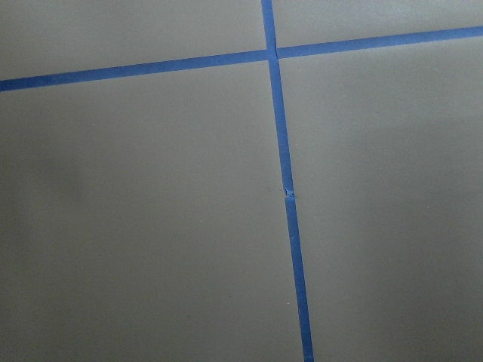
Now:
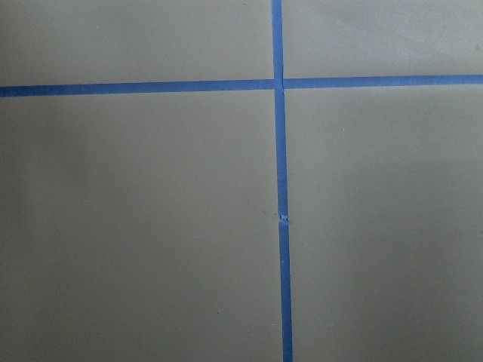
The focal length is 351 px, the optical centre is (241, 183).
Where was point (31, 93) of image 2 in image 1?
[16, 86]
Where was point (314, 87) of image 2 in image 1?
[309, 54]
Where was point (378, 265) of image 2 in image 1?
[391, 234]
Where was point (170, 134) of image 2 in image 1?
[165, 117]
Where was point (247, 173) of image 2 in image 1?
[248, 150]
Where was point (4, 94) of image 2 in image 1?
out of view
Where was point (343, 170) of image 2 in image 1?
[346, 139]
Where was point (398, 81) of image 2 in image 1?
[396, 40]
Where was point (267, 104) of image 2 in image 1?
[262, 76]
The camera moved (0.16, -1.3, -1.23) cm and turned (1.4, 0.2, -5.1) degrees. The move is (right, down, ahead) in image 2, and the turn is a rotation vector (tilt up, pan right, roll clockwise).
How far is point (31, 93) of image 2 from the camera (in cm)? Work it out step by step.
In image 1: (16, 86)
Lens distortion: small
Without the rotation = (16, 86) rotated by (-1.4, -0.2, 5.1) degrees = (25, 75)
Shift in y = 75 − 93 = -18 px
Pixels from centre = 75 − 183 = -108 px
Depth = (focal length × move down − pixels from centre × move ahead) ÷ shift = (351 × (-1.3) − (-108) × (-1.23)) ÷ (-18) = (-456.3 − 132.84) ÷ (-18) = -589.14 ÷ (-18) = 32.7 cm
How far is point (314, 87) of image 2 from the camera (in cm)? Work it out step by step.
In image 1: (309, 54)
Lens distortion: small
Without the rotation = (309, 54) rotated by (-1.4, -0.2, 5.1) degrees = (318, 70)
Shift in y = 70 − 87 = -17 px
Pixels from centre = 70 − 183 = -113 px
Depth = (focal length × move down − pixels from centre × move ahead) ÷ shift = (351 × (-1.3) − (-113) × (-1.23)) ÷ (-17) = (-456.3 − 138.99) ÷ (-17) = -595.29 ÷ (-17) = 35.0 cm
